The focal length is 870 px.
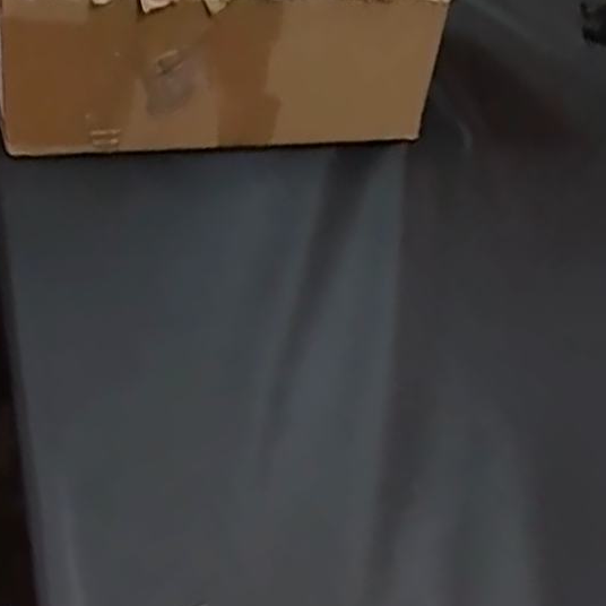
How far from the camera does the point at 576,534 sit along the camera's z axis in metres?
0.550

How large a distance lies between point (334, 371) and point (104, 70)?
1.046 feet

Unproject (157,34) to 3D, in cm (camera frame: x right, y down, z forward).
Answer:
(-11.9, -22.0, 70.7)

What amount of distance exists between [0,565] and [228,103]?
1.819 ft

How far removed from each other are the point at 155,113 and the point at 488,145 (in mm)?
363

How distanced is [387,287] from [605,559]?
0.824ft

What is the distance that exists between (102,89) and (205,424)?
0.325 meters

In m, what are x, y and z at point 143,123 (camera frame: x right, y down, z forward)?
(-0.140, -0.157, 0.752)

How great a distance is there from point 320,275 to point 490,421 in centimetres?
17.3

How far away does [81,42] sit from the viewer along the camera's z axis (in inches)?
26.73

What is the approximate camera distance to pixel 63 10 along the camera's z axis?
2.150 ft

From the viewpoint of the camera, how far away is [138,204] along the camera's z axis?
0.740 meters

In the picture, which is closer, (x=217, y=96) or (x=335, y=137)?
(x=217, y=96)

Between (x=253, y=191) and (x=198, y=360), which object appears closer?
(x=198, y=360)

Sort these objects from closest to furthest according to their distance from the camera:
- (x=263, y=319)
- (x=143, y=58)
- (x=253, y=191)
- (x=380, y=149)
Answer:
1. (x=263, y=319)
2. (x=143, y=58)
3. (x=253, y=191)
4. (x=380, y=149)

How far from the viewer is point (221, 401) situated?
0.559 meters

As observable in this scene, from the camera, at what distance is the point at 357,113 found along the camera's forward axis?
83.1 cm

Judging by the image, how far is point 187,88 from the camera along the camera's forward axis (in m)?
0.748

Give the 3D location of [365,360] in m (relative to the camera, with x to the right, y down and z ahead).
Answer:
(0.044, 0.040, 0.615)

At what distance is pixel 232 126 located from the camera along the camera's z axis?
2.580 feet

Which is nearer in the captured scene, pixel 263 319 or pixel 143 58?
pixel 263 319

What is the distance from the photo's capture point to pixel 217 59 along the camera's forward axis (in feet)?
2.441

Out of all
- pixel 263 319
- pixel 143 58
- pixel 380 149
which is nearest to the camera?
pixel 263 319
